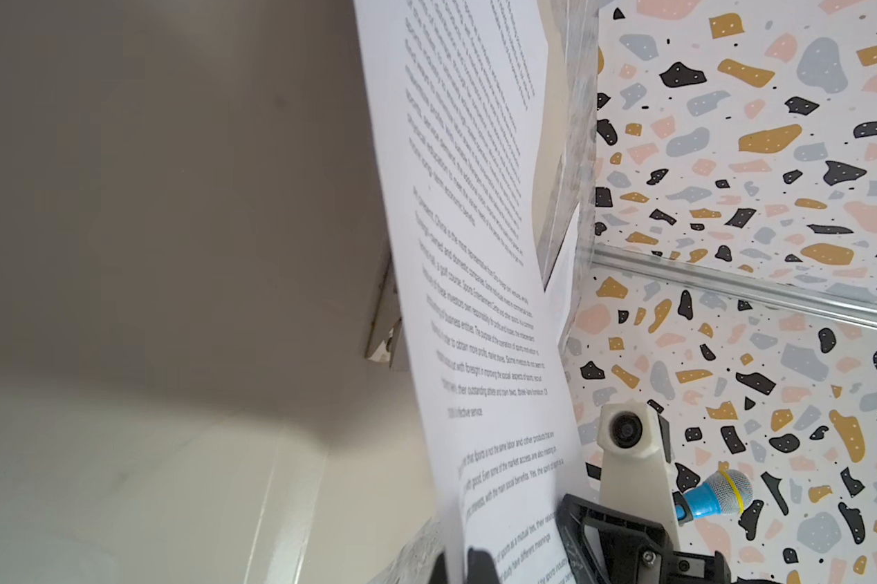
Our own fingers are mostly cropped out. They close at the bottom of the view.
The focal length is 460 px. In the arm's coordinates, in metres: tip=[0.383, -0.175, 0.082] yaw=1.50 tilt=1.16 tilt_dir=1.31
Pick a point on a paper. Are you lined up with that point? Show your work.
Paper: at (451, 40)
Spot straight below the gripper: (210, 462)
Offset right in the image ≈ 0.118 m
Offset up in the image ≈ 0.074 m
Image right, in the arm's axes = (cos(yaw), sin(yaw)) = (cos(1.50), sin(1.50)) = (0.071, 0.997)
Image up, in the arm's axes = (-sin(yaw), cos(yaw)) = (-0.997, 0.071)
Move = offset right × image right + offset up × image up = 0.118 × (0.071, 0.997) + 0.074 × (-0.997, 0.071) = (-0.065, 0.123) m
Goal = tip + move = (0.383, -0.175) + (-0.065, 0.123) = (0.318, -0.052) m
Distance to move = √((-0.065)² + 0.123²) = 0.139 m
Lined up (within 0.02 m)? 0.139 ≥ 0.02, so no
